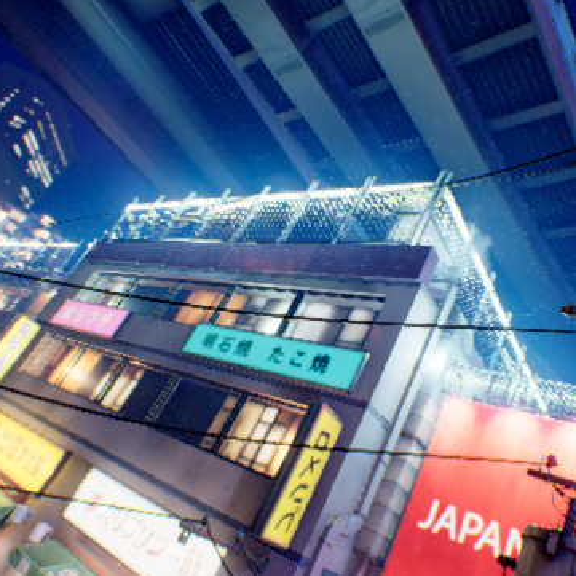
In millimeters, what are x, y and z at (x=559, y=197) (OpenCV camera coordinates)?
(13073, -4330, 23766)

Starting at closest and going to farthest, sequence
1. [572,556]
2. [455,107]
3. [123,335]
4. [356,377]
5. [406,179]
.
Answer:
[572,556] → [356,377] → [123,335] → [455,107] → [406,179]

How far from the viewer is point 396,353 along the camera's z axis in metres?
10.5

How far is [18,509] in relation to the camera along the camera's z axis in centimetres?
1365

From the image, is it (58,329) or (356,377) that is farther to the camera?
(58,329)

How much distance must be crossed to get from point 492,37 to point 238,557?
1969cm

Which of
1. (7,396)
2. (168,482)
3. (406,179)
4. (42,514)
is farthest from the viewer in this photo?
(406,179)

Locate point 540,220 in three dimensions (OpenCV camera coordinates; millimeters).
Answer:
(12986, -3399, 25420)

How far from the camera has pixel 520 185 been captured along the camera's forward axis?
2373 cm

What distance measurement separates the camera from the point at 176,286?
17024 millimetres

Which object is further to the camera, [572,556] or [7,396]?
[7,396]

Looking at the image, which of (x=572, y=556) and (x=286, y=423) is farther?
(x=286, y=423)

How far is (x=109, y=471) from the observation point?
42.2 ft

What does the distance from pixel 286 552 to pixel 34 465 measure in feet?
31.1

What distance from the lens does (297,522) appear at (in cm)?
911

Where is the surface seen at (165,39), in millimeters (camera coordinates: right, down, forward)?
(-6823, -14048, 29967)

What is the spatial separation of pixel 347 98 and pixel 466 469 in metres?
19.4

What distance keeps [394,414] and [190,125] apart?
26.9 metres

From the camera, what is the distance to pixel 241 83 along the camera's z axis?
29899 millimetres

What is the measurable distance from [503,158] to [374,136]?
20.8ft

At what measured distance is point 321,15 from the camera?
22088mm

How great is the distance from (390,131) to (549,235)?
9.74 metres

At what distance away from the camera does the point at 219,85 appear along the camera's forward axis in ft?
102
